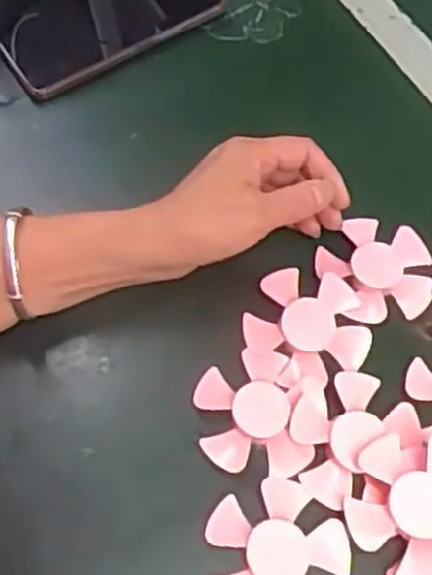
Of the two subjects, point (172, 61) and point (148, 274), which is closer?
point (148, 274)

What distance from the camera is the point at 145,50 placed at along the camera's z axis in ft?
1.817

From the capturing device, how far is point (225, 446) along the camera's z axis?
1.430 feet

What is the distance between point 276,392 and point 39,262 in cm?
15.0

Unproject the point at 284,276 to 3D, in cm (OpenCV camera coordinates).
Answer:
(4.1, -0.7, 46.8)

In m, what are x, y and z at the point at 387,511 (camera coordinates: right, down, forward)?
(0.086, 0.112, 0.410)

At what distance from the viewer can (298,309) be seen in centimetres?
46.3

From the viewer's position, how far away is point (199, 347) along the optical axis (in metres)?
0.459

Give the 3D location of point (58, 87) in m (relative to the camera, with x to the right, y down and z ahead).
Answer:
(-0.110, -0.140, 0.535)

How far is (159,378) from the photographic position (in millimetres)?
454

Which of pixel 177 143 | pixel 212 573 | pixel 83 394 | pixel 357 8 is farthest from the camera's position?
pixel 357 8

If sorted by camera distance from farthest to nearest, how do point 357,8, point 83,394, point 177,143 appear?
1. point 357,8
2. point 177,143
3. point 83,394

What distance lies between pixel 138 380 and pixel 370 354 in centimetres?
13.4

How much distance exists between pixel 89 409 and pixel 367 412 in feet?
0.509

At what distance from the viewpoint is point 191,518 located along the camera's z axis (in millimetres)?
422

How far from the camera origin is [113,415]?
45.0cm

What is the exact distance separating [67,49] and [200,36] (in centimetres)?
10.0

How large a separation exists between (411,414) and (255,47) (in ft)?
0.953

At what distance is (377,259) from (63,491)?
228mm

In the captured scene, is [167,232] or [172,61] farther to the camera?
[172,61]

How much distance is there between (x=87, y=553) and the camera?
0.417 metres

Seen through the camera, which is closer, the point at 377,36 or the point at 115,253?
the point at 115,253

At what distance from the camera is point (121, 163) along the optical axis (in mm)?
528
